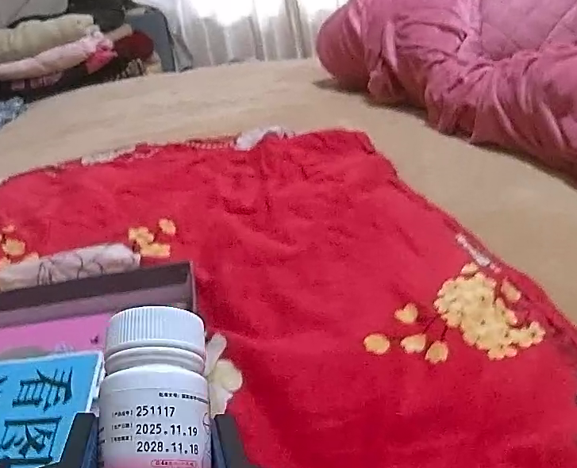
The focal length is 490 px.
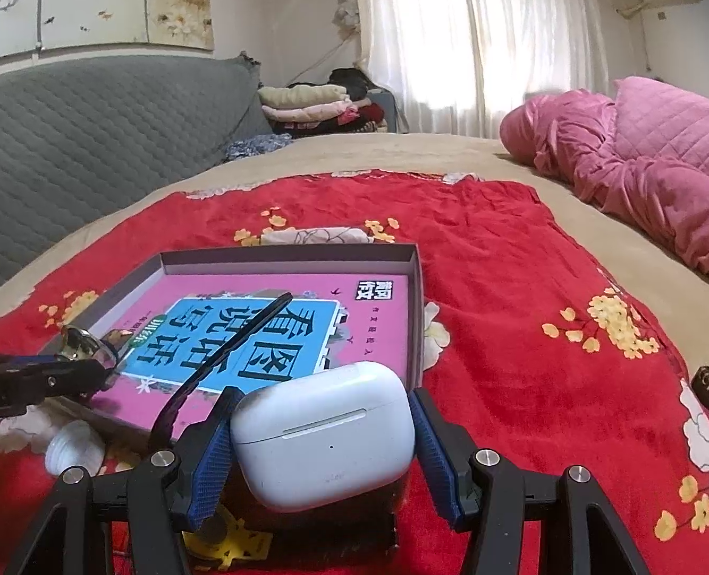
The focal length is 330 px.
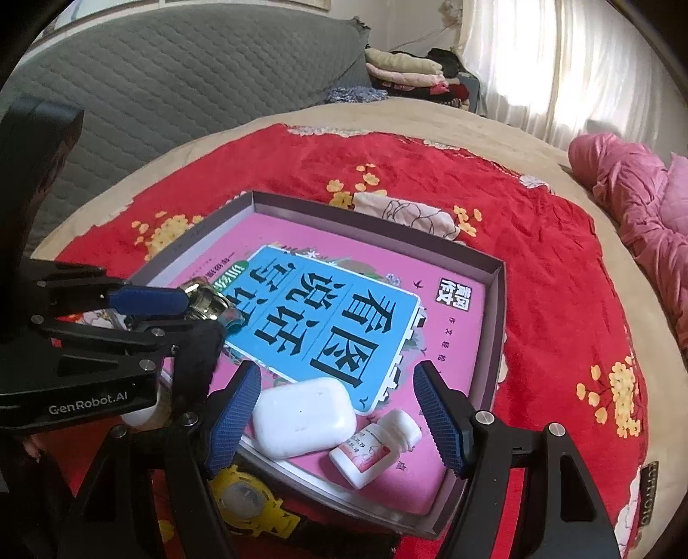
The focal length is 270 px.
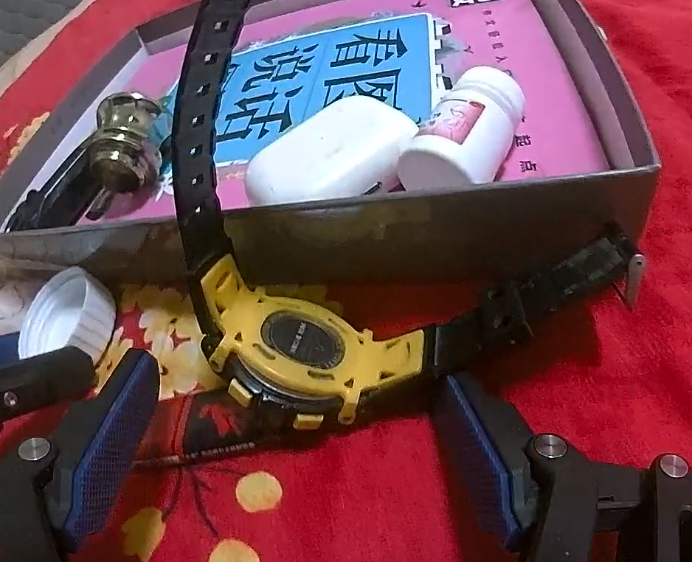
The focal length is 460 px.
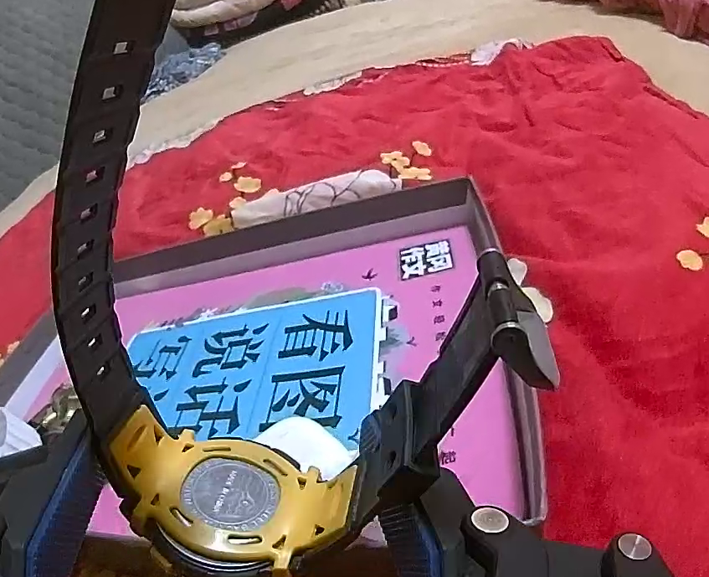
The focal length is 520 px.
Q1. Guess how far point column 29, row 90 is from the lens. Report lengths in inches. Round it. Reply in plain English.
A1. Point column 29, row 90 is at a depth of 38 inches.

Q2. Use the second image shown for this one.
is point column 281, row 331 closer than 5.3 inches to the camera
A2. No.

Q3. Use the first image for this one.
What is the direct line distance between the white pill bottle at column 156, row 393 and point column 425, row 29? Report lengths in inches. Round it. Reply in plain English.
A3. A string stretched from the white pill bottle at column 156, row 393 to point column 425, row 29 would measure 34 inches.

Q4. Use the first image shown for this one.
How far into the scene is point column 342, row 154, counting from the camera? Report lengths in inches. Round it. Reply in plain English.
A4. The distance between the lens and point column 342, row 154 is 25 inches.

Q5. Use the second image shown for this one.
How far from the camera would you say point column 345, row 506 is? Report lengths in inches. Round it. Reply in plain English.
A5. Along the camera's viewing axis, point column 345, row 506 is 5 inches out.

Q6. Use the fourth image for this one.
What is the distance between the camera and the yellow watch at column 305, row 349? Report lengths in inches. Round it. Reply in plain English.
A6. Measured from the camera, the yellow watch at column 305, row 349 is 5 inches away.

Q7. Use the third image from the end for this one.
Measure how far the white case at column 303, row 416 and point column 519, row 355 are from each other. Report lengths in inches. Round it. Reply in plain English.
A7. Taking depth into account, the white case at column 303, row 416 and point column 519, row 355 are 7 inches apart.

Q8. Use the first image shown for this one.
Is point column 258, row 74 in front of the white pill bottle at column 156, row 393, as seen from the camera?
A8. No.

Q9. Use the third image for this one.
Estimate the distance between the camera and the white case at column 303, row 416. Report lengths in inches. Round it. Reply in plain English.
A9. The depth at the white case at column 303, row 416 is 5 inches.

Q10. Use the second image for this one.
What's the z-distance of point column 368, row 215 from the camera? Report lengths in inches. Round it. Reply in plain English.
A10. The camera sees point column 368, row 215 at a depth of 18 inches.

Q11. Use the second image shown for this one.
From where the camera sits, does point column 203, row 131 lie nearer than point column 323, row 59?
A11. Yes.

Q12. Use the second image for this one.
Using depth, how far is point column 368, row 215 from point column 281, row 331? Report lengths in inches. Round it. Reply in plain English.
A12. distance from point column 368, row 215 to point column 281, row 331 is roughly 10 inches

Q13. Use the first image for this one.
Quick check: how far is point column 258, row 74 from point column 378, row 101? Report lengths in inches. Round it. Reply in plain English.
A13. Going straight from point column 258, row 74 to point column 378, row 101 covers 22 inches.

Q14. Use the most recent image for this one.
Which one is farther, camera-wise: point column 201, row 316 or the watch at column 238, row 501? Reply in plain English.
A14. Checking point column 201, row 316 against the watch at column 238, row 501, the farther from the camera turns out to be point column 201, row 316.

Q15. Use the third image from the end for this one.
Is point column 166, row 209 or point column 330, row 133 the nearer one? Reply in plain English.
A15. Comparing point column 166, row 209 with point column 330, row 133, the nearer to the camera is point column 166, row 209.

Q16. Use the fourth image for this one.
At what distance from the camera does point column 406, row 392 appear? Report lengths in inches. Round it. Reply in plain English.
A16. The distance between the lens and point column 406, row 392 is 5 inches.

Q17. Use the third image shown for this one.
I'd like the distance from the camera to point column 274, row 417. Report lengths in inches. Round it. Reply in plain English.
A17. Point column 274, row 417 is at a depth of 5 inches.

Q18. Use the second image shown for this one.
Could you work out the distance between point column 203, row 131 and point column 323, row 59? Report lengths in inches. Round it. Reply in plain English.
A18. Straight-line distance, point column 203, row 131 to point column 323, row 59: 68 inches.

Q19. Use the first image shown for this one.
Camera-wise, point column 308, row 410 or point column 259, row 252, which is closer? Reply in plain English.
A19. Comparing how far point column 308, row 410 and point column 259, row 252 are from the camera, the nearer is point column 308, row 410.

